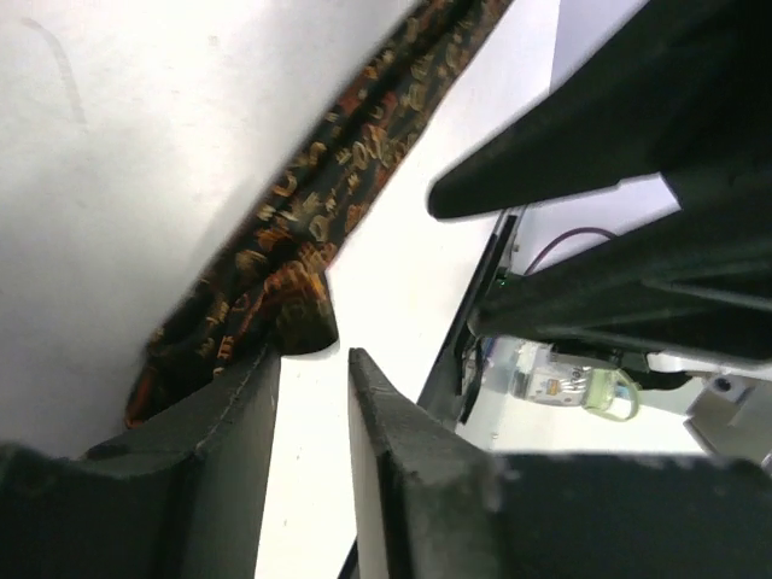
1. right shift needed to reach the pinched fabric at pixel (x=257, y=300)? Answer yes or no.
no
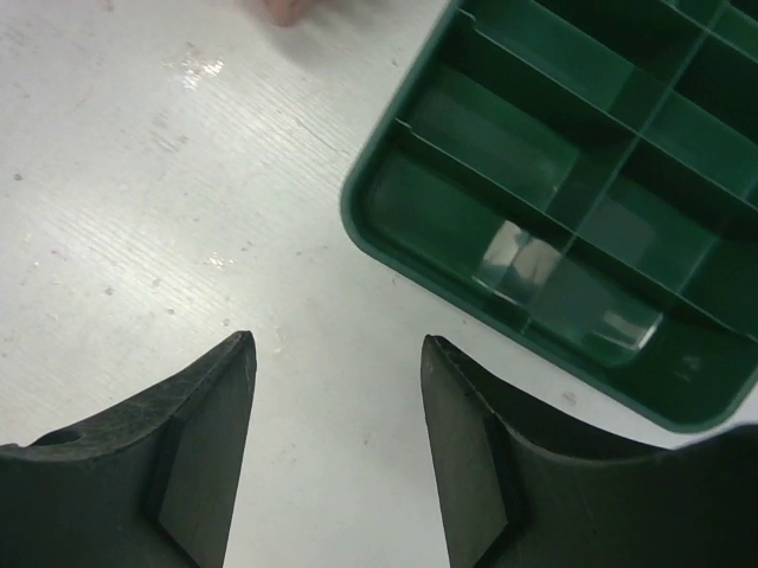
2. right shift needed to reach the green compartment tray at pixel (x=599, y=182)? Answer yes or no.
yes
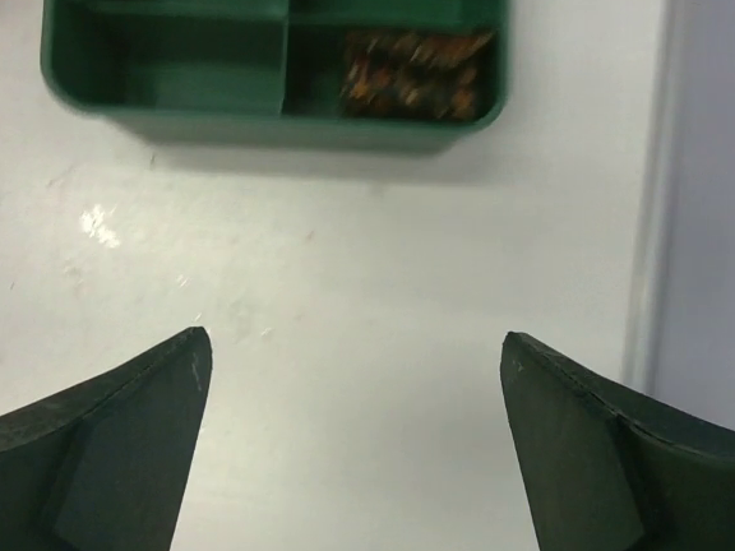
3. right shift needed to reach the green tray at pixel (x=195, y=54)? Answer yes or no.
no
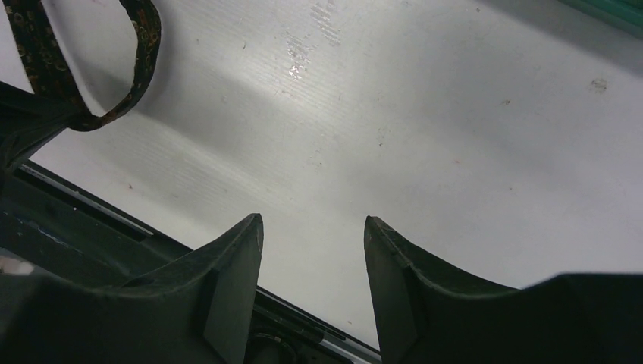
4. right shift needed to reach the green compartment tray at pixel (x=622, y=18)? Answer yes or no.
yes
